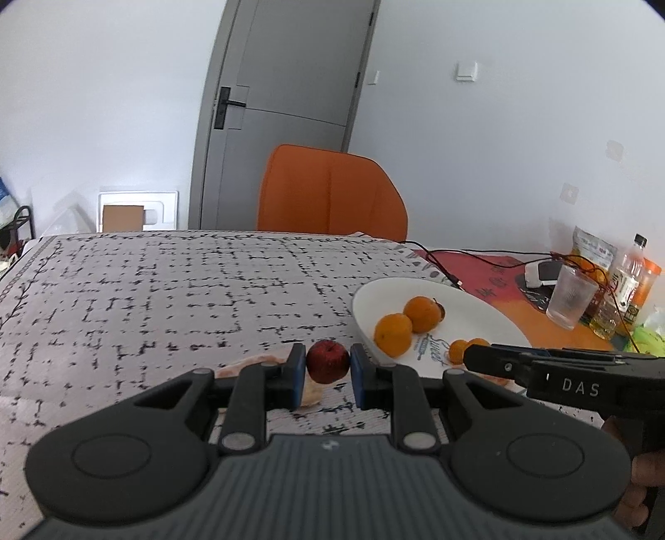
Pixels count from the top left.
### What's the z-distance of the spot at pixel (112, 135) from the camera?
roughly 117.6 cm

### Depth estimate for the spot at pixel (469, 406), please.
roughly 7.1 cm

### Distance of the spot at pixel (450, 247) from the lens?
roughly 111.7 cm

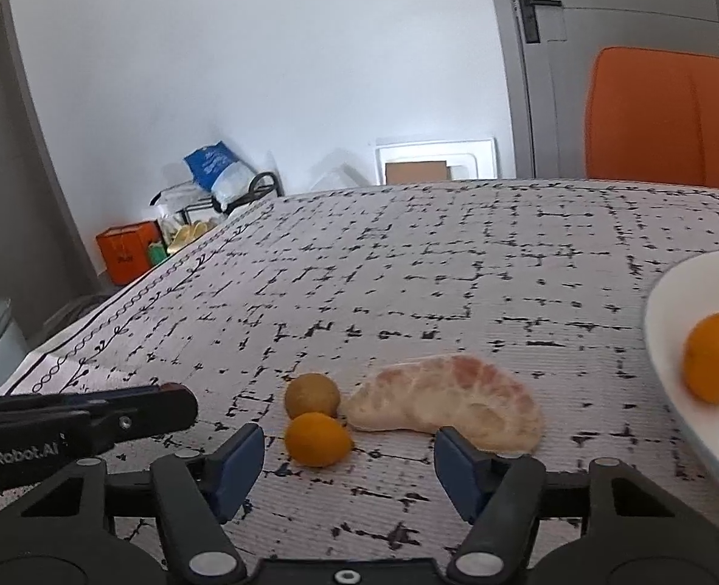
### What's the z-distance of the spot at pixel (449, 546) from the camera?
roughly 13.9 cm

### Depth estimate for the spot at pixel (96, 161), please.
roughly 221.5 cm

### Distance of the spot at pixel (100, 111) from the lens?
roughly 203.4 cm

